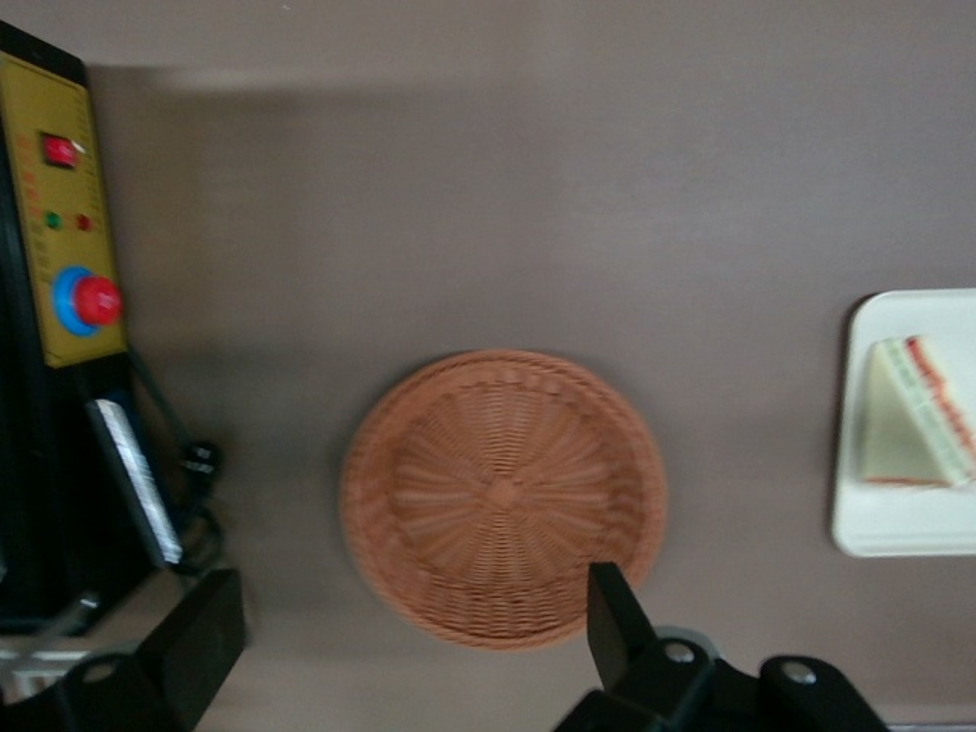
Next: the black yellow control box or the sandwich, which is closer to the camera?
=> the black yellow control box
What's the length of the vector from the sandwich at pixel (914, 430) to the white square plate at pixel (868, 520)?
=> 3.9 in
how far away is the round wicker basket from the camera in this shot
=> 22.9 in
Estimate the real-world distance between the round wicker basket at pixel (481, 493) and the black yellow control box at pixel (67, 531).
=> 13.6 in
